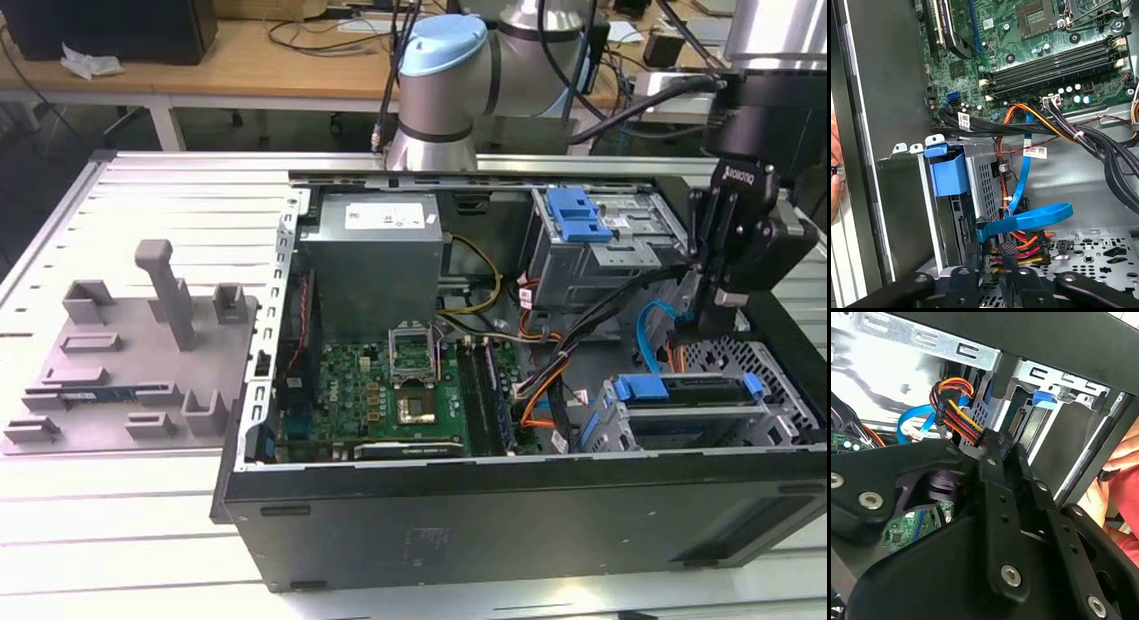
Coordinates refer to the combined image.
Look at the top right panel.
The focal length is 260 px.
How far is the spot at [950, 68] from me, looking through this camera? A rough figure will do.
I'd estimate 34 centimetres.
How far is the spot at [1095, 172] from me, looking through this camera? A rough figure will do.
I'd estimate 31 centimetres.
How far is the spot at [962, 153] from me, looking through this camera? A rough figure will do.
I'd estimate 21 centimetres.
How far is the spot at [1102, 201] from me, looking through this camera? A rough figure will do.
I'd estimate 31 centimetres.
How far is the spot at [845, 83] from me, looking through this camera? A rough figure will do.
I'd estimate 20 centimetres.
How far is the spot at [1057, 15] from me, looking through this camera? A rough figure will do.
I'd estimate 29 centimetres.
